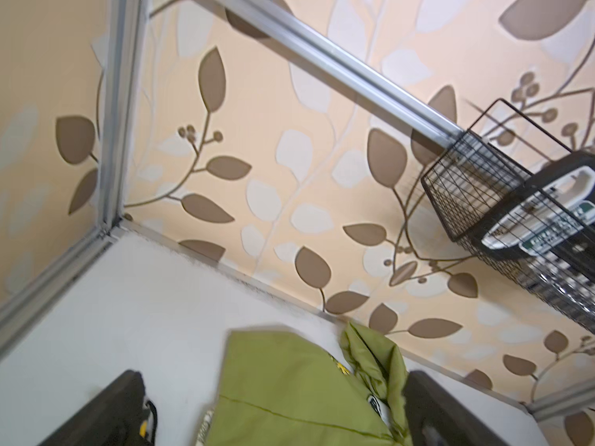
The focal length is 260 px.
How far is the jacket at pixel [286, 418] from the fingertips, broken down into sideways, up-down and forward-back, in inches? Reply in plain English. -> 0.8 in right, 12.7 in down and 7.1 in forward, relative to the hand.
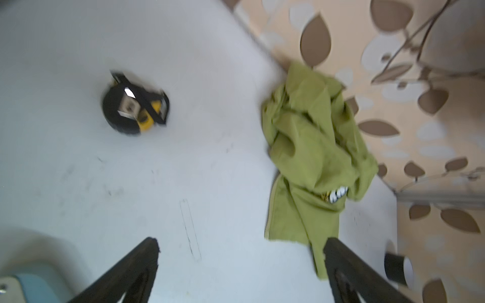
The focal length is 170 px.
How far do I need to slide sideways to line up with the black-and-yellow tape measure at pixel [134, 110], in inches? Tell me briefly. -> 5.3 in left, roughly.
